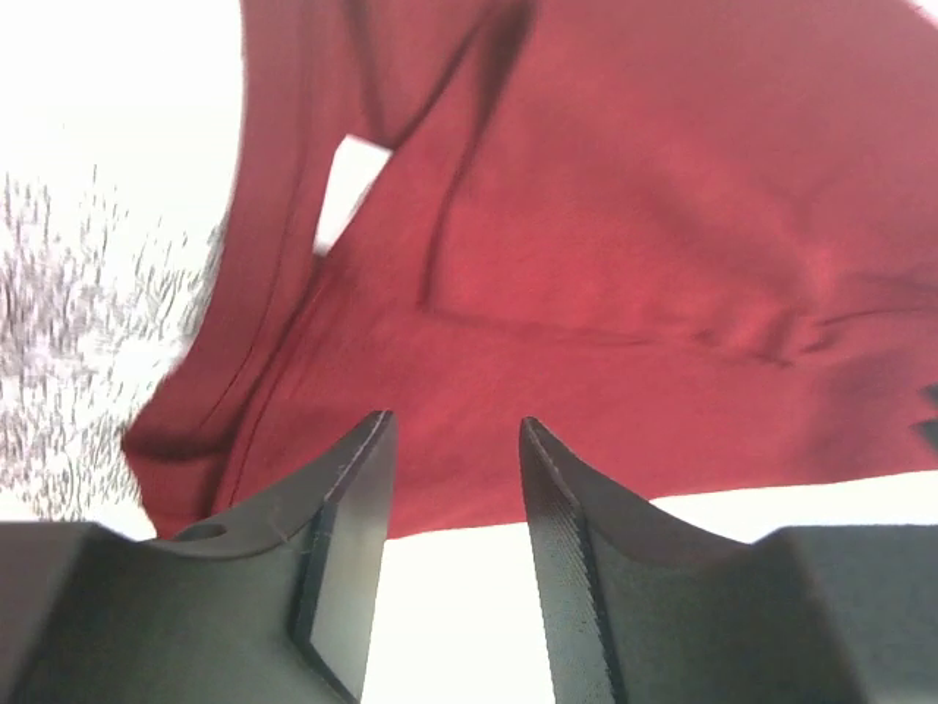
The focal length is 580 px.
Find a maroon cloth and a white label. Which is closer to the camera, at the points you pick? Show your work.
Maroon cloth: at (642, 231), depth ≈ 20.2 cm
White label: at (359, 160), depth ≈ 16.2 cm
Comparison: 16.2 < 20.2
Closer to the camera: white label
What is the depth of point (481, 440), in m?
0.219
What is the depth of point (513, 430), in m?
0.224
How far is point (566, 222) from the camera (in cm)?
18.7
